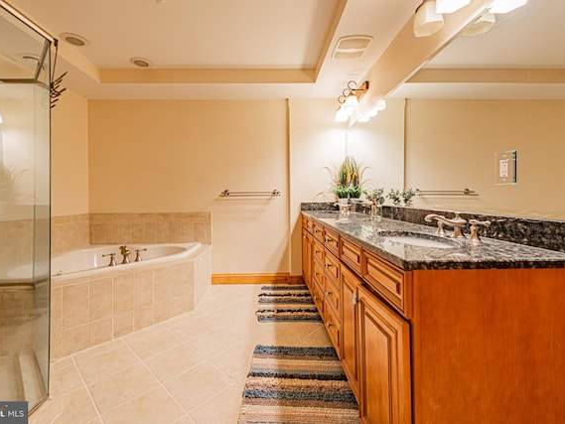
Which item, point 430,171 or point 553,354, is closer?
point 553,354

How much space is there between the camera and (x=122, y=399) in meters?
1.34

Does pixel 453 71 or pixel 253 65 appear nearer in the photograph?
pixel 453 71

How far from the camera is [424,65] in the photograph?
1.61 metres

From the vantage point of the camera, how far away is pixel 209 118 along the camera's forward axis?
122 inches

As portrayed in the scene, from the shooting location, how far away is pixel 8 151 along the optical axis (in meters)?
1.36

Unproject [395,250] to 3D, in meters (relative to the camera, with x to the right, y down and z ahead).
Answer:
(0.39, 0.13, 0.91)

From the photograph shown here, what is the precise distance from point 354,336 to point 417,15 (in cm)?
166

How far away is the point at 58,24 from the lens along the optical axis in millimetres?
1968

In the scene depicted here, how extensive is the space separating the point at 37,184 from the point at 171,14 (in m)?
1.48

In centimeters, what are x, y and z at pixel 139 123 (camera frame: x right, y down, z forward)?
(-171, -106, 307)

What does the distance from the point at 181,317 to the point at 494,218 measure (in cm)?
232

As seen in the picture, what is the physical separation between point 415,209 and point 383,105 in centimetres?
99

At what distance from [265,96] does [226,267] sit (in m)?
2.07

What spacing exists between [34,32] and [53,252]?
83.9 inches

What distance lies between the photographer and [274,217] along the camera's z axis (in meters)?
3.16

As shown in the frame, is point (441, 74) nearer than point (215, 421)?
No

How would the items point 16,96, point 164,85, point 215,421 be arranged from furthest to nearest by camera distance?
1. point 164,85
2. point 16,96
3. point 215,421

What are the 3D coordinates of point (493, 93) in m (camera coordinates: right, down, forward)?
(0.95, -0.53, 1.20)

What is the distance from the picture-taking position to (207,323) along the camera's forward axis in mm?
2168

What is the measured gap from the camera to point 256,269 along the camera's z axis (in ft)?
10.4

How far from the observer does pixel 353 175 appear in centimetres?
285

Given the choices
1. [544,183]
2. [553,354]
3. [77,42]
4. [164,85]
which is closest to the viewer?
[553,354]
